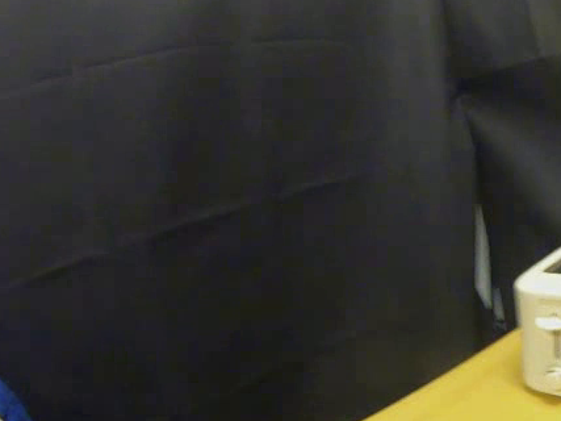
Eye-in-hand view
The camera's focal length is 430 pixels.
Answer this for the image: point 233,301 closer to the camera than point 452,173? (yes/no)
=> Yes.
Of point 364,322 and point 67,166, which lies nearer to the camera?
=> Point 67,166 sits closer.
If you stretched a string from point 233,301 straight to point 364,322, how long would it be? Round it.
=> Around 0.28 m, point to point.
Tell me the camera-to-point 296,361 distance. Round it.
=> Roughly 0.79 m from the viewpoint.
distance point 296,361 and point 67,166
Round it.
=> Approximately 0.60 m.
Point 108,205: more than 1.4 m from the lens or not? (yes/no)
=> No.
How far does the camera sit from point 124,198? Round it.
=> 0.72 m, roughly.
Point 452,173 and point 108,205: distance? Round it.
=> The distance is about 0.71 m.
